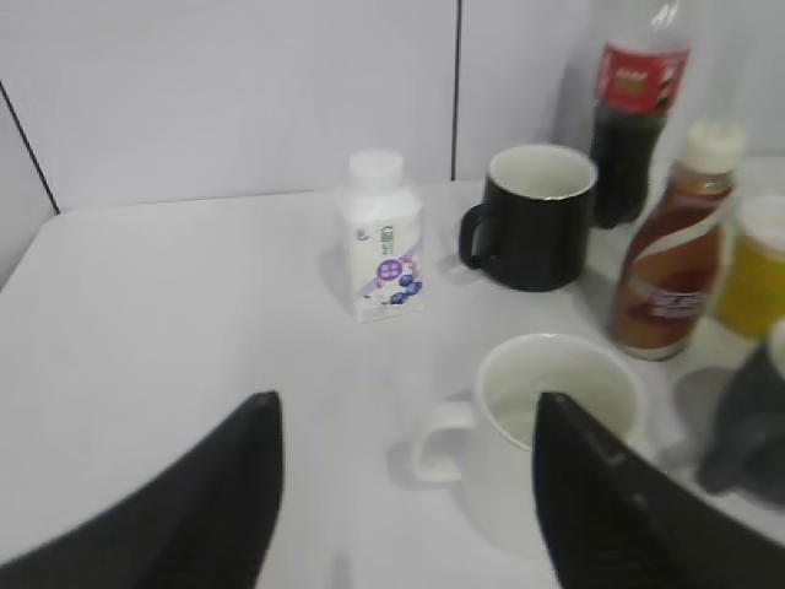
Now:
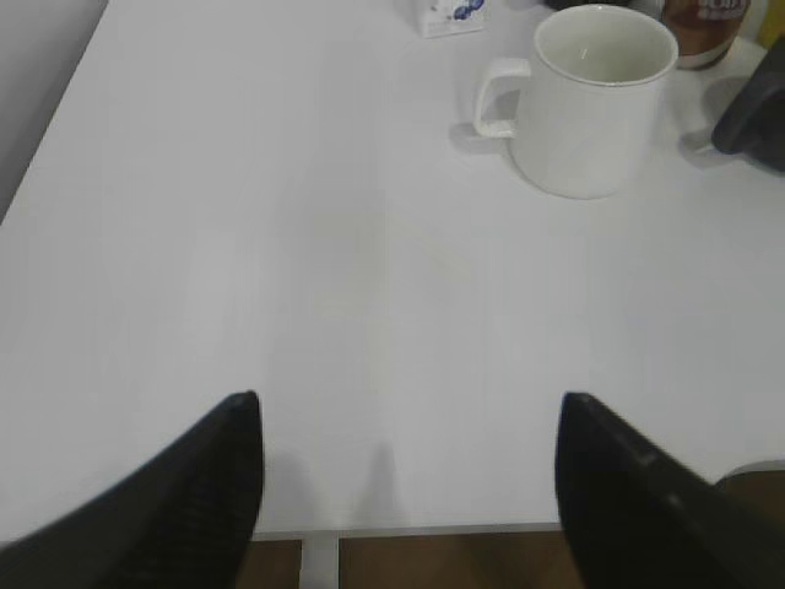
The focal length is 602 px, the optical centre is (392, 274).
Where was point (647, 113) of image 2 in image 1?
hidden
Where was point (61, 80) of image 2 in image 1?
out of view
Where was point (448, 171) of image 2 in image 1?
[387, 520]
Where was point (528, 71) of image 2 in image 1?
[471, 422]
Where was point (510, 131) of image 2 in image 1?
[459, 472]
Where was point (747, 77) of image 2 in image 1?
[717, 368]
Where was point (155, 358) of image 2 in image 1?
out of view
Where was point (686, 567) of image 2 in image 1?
on the gripper
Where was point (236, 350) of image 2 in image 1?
out of view
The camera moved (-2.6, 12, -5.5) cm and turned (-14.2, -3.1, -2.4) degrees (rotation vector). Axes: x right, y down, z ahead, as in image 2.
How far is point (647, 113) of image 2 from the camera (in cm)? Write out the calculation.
Match in image 1: hidden, so can't triangulate
Depth ≈ 34.9 cm
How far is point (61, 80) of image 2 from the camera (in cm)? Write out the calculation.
Match in image 1: out of view, so can't triangulate
Depth ≈ 56.8 cm
